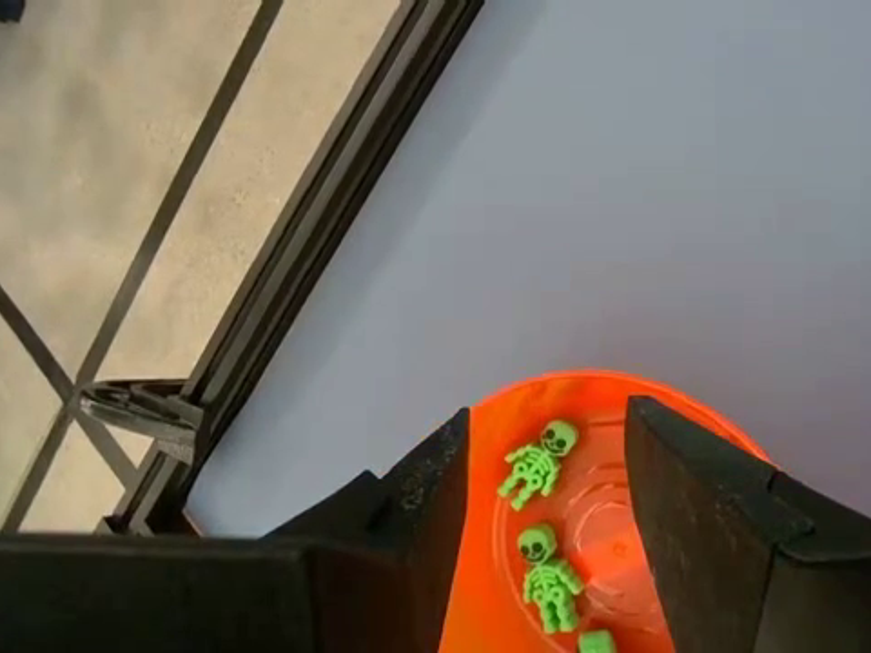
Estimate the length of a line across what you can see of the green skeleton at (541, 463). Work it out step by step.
Real size ≈ 3.4 cm
Edge pixels: (501, 495), (578, 436)
Apparent size = sqrt((578 - 501)^2 + (495 - 436)^2) = 97 px
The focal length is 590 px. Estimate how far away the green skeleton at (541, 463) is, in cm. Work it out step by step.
Distance from the camera = focal length * real size / apparent size = 590 * 3.4 / 97 = 20.7 cm
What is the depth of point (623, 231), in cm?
20.2
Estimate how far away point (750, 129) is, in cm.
18.6
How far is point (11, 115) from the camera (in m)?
1.911
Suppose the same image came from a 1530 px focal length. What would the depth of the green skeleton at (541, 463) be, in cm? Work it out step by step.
Distance from the camera = focal length * real size / apparent size = 1530 * 3.4 / 97 = 53.6 cm
